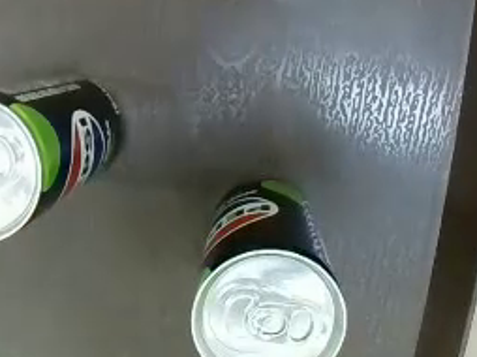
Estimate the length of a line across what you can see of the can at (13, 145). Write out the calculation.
Physical size ~ 4.5 cm
Endpoints: (8, 92), (21, 225)
Size in pixels = sqrt((21 - 8)**2 + (225 - 92)**2) = 134 px
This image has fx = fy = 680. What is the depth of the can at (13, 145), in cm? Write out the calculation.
Distance = focal length * physical size / size in pixels = 680 * 4.5 / 134 = 22.8 cm
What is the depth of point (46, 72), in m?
0.320
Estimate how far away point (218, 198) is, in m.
0.335
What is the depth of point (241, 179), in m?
0.333
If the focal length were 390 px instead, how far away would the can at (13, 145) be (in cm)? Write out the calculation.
Distance = focal length * physical size / size in pixels = 390 * 4.5 / 134 = 13.1 cm
